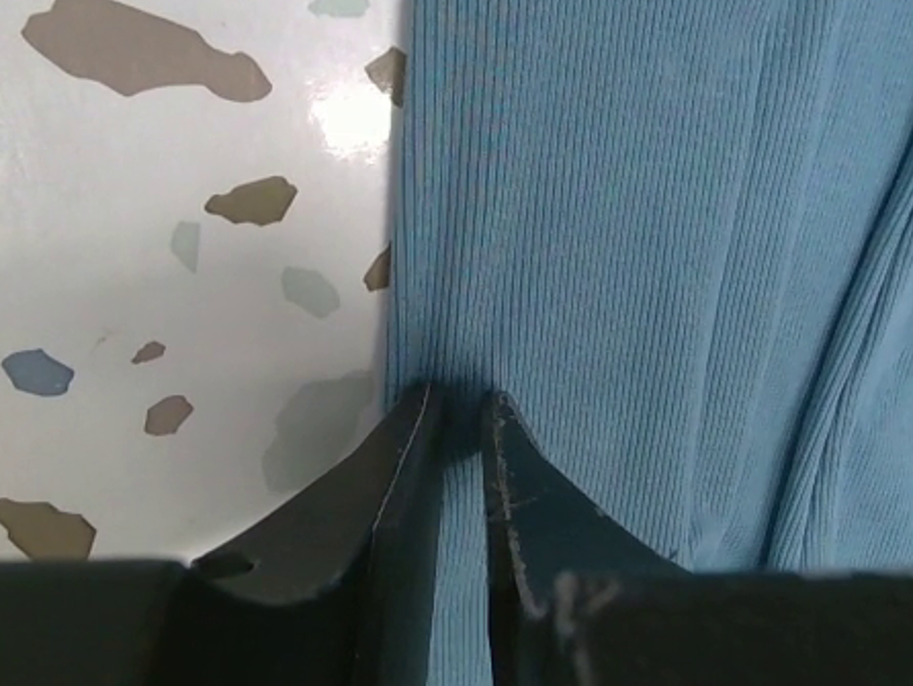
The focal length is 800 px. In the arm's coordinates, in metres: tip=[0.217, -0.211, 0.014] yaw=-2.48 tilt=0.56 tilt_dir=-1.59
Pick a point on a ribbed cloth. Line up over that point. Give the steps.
Ribbed cloth: pixel (774, 99)
Spot straight below the gripper: (451, 389)
Gap right in the image ≈ 0.070 m
Gap up in the image ≈ 0.051 m
Image right, in the arm's axes = (cos(yaw), sin(yaw)) = (cos(-2.48), sin(-2.48)) = (-0.789, -0.614)
Image up, in the arm's axes = (-sin(yaw), cos(yaw)) = (0.614, -0.789)
Move = gap right × image right + gap up × image up = 0.070 × (-0.789, -0.614) + 0.051 × (0.614, -0.789) = (-0.024, -0.083) m
New position = tip + move = (0.217, -0.211) + (-0.024, -0.083) = (0.193, -0.294) m
Distance to move = √((-0.024)² + (-0.083)²) = 0.086 m
Lined up already (within 0.02 m)? 0.086 ≥ 0.02, so no
